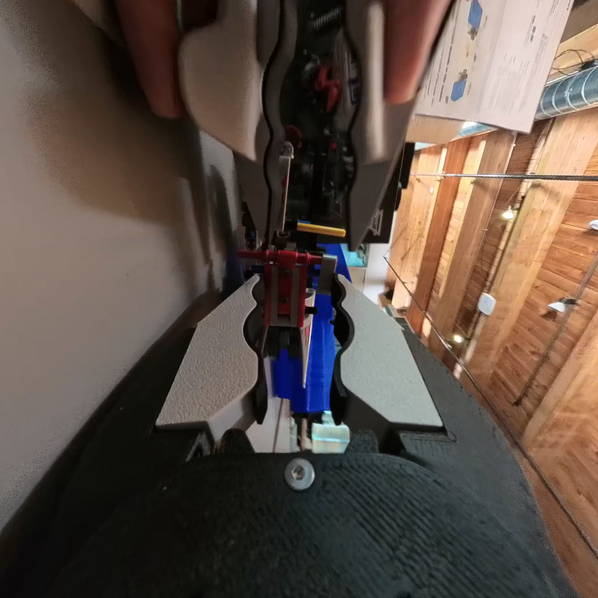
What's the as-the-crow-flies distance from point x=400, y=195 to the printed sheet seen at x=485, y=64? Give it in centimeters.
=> 20.5
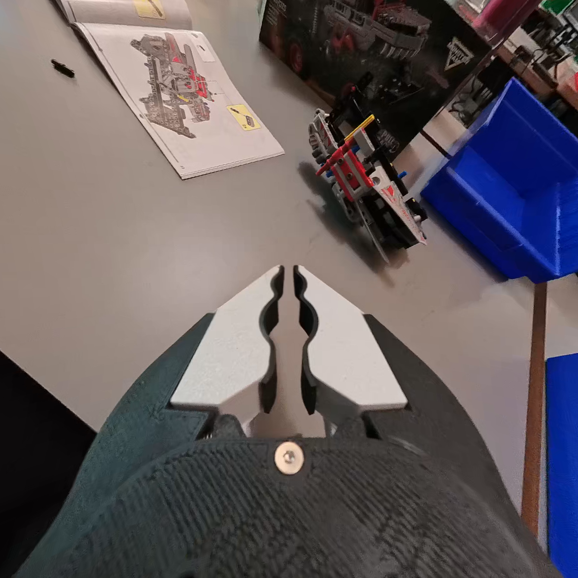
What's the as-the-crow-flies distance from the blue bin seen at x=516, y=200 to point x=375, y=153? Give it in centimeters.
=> 42.1
